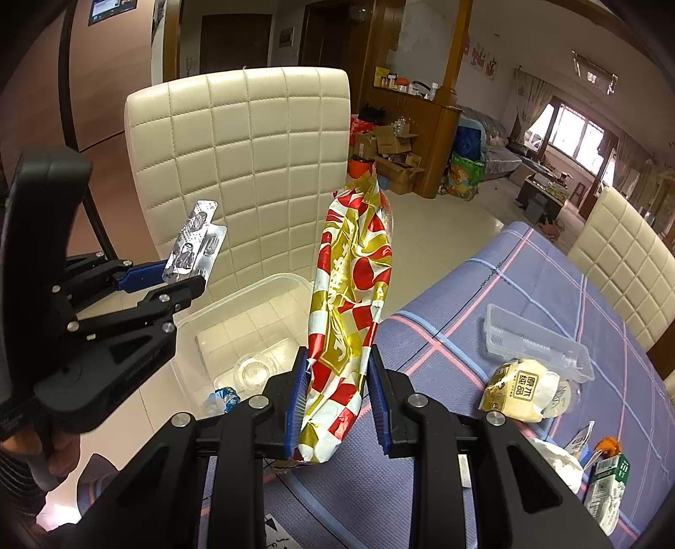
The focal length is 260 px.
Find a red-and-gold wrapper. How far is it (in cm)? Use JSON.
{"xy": [350, 296], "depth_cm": 13.6}
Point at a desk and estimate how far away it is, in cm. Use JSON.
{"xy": [527, 296], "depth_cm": 27.8}
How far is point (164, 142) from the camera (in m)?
0.258
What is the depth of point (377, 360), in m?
0.104
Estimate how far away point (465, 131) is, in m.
1.972
